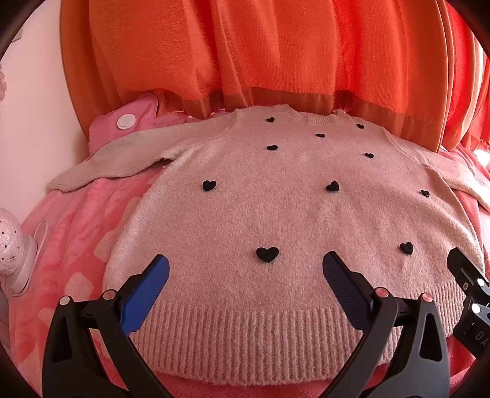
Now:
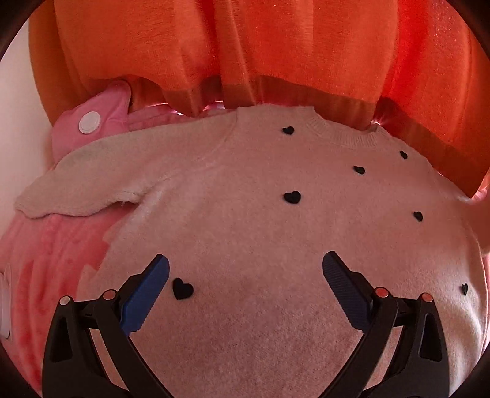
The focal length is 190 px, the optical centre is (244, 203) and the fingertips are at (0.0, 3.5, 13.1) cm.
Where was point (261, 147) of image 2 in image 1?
[253, 130]
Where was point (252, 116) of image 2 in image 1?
[246, 113]
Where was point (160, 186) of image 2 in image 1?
[189, 149]
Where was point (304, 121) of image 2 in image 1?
[281, 113]
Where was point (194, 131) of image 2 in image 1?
[207, 125]
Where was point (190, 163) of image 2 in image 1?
[207, 139]
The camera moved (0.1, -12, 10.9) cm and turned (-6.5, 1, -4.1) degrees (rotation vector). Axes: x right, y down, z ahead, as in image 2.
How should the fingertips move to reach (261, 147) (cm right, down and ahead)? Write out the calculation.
Same point in image 1: (253, 130)
Lens distortion: too large to triangulate
Estimated depth ≈ 25.1 cm
Right of the camera ≈ 2.4 cm
Down from the camera ≈ -7.6 cm
Offset = (right, down, depth) - fingertips = (2.4, -7.6, 25.1) - (0.0, 3.5, 13.1) = (2.4, -11.1, 12.0) cm
If I closed now, would that point be between the fingertips? no
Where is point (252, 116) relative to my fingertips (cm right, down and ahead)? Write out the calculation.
Same point in image 1: (246, 113)
Lens distortion: too large to triangulate
Estimated depth ≈ 29.2 cm
Right of the camera ≈ 1.4 cm
Down from the camera ≈ -14.4 cm
Offset = (right, down, depth) - fingertips = (1.4, -14.4, 29.2) - (0.0, 3.5, 13.1) = (1.4, -17.9, 16.1) cm
If I closed now, would that point be between the fingertips? no
